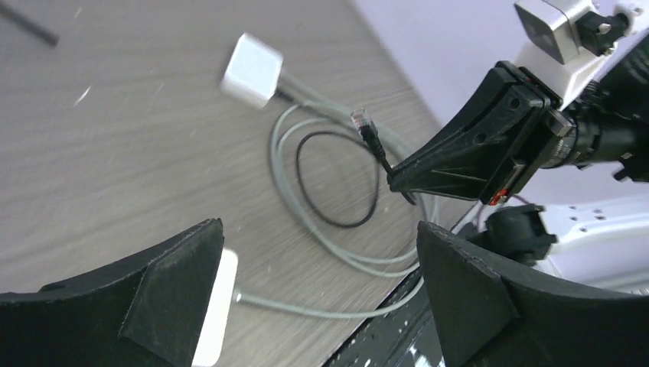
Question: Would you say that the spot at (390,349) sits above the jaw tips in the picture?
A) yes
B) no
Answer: B) no

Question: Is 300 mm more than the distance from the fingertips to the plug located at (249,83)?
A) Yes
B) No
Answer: B) No

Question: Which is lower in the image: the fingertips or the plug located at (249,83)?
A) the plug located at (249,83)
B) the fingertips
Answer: B) the fingertips

